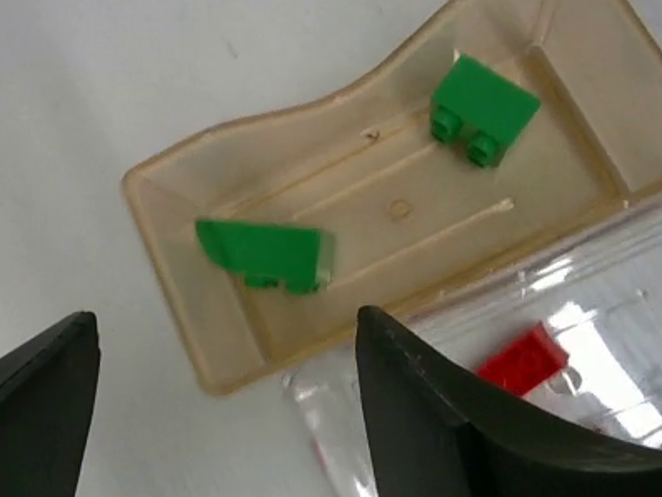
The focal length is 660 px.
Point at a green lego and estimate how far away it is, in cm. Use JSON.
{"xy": [477, 102], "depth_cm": 22.0}
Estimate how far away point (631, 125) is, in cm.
23.3
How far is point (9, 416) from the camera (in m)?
0.094
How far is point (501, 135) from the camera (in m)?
0.217
